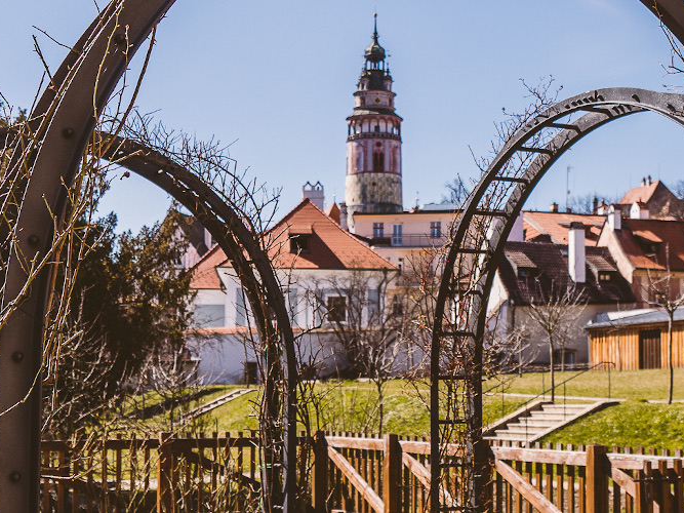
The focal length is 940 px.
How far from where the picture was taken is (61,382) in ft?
32.1

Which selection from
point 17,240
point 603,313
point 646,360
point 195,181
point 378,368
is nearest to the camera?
point 17,240

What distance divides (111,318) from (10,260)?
1119 centimetres

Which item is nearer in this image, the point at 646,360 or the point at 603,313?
the point at 646,360

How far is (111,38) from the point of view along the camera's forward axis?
2.13 meters

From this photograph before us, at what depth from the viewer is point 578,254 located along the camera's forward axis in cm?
3961

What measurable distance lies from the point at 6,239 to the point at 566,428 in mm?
17760

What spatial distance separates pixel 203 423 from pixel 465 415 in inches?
218

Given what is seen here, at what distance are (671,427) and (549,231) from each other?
41.0 metres

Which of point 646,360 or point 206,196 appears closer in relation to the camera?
point 206,196

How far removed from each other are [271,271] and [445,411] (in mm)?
2068

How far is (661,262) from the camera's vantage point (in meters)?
42.2

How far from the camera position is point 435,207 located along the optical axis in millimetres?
58482

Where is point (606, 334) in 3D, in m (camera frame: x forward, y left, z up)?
(34.33, -9.77, -2.90)

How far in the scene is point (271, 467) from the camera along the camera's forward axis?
19.0 ft

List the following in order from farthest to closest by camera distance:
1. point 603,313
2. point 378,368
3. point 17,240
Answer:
point 603,313, point 378,368, point 17,240

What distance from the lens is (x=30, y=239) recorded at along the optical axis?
2105 millimetres

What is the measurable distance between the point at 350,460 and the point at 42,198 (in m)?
7.18

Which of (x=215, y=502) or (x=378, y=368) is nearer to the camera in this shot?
(x=215, y=502)

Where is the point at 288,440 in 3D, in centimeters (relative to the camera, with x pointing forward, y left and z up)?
(561, 32, -110)

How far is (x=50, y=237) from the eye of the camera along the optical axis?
2.12 metres

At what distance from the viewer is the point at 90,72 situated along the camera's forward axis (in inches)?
83.9

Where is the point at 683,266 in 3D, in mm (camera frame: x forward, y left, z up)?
(43076, -15848, -454)
